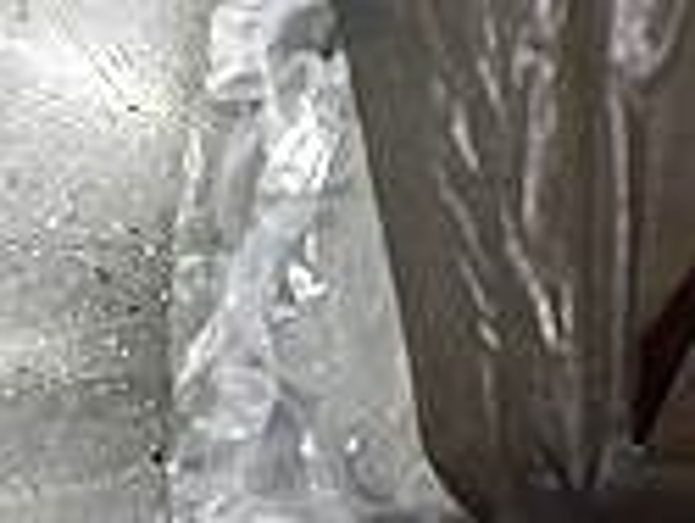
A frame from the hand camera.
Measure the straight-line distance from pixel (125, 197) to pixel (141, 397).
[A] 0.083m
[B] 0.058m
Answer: A
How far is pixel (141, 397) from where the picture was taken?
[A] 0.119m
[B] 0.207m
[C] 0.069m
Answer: B
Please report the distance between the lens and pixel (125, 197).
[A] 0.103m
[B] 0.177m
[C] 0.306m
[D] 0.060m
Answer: B
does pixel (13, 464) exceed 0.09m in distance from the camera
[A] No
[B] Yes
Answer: B
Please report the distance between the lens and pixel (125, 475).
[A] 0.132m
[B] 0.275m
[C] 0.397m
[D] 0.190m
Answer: D
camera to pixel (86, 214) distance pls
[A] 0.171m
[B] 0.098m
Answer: A
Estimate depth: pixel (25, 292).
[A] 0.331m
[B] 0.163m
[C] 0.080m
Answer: B
